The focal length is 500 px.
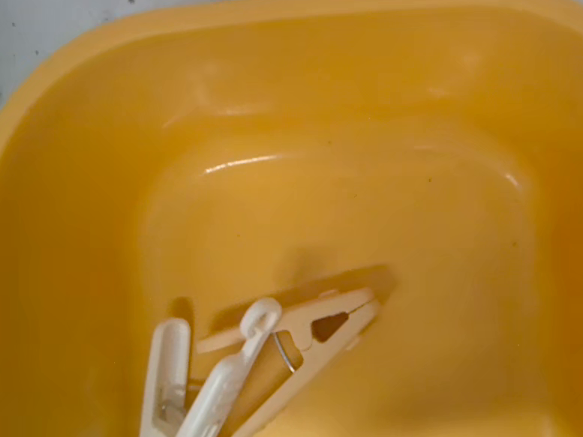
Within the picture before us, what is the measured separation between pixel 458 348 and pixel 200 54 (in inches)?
4.47

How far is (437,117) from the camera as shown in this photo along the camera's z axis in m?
0.16

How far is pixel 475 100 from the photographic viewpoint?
144 mm

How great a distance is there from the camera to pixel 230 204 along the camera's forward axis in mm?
172

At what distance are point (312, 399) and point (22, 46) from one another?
158mm

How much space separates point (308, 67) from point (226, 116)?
1.26 inches

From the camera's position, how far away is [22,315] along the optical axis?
131 mm

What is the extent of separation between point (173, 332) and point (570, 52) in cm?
13.3

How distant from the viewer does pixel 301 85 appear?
0.477 feet

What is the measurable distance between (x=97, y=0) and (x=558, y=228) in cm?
17.6

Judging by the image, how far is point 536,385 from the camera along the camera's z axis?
6.07 inches

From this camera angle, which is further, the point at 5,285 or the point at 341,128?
the point at 341,128

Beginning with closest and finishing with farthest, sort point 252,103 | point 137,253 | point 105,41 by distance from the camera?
point 105,41, point 252,103, point 137,253

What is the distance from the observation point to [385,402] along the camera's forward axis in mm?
162

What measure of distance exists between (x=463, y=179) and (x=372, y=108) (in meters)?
0.04

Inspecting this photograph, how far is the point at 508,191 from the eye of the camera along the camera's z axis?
0.16 m

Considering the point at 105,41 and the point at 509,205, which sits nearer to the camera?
the point at 105,41

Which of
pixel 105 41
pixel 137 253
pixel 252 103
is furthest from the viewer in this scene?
pixel 137 253

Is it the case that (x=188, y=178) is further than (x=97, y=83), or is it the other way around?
(x=188, y=178)

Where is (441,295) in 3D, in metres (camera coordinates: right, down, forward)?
(0.050, 0.024, 0.162)

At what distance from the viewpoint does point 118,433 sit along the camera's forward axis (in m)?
0.16

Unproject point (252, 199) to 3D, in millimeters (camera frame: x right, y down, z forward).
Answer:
(-12, -5, 171)

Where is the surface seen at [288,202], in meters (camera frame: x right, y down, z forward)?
(0.000, -0.004, 0.170)
